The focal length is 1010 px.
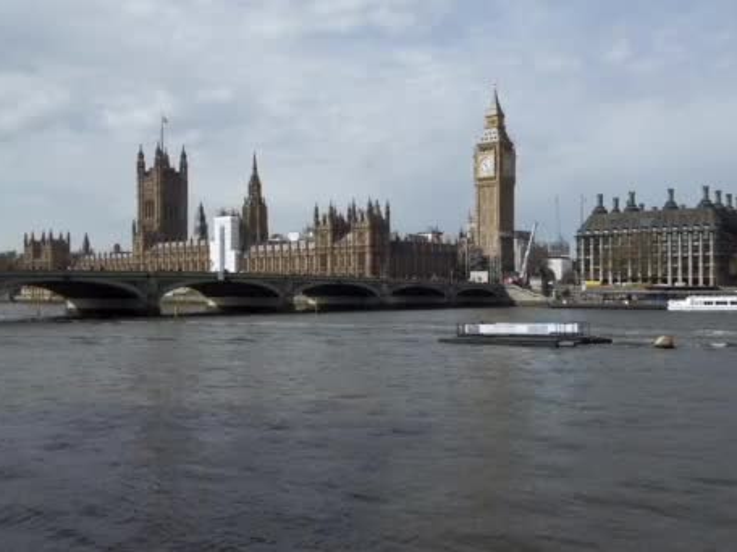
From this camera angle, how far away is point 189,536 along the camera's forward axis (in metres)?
15.1

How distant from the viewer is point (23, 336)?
6111 centimetres

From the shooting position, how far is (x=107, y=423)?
2526 cm

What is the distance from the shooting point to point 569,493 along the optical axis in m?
17.5

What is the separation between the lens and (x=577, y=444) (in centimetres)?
2220

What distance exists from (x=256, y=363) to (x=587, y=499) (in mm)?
26563

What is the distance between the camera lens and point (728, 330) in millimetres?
66052

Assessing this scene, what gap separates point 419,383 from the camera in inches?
1360

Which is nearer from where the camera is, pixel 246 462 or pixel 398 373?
pixel 246 462

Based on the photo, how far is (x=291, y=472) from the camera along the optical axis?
1938cm

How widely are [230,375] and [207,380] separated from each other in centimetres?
180

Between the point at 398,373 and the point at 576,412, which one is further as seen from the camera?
the point at 398,373

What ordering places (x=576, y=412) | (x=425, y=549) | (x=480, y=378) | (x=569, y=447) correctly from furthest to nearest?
(x=480, y=378) > (x=576, y=412) > (x=569, y=447) > (x=425, y=549)

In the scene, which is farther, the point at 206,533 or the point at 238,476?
the point at 238,476

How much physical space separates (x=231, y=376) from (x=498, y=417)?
13.5 m

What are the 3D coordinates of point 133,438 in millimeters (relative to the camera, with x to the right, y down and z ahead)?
(-5370, 3712, 23155)

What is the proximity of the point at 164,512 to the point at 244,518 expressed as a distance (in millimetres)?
1455

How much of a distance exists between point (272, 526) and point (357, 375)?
21.9 m

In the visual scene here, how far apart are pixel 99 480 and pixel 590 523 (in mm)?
8970

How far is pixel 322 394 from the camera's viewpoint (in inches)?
1238

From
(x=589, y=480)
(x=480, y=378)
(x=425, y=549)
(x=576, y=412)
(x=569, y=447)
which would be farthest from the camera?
(x=480, y=378)

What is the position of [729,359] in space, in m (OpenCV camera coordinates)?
(15.27, 3.52, 42.58)

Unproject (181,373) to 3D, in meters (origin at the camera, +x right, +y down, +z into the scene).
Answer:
(-6.98, 3.66, 37.89)
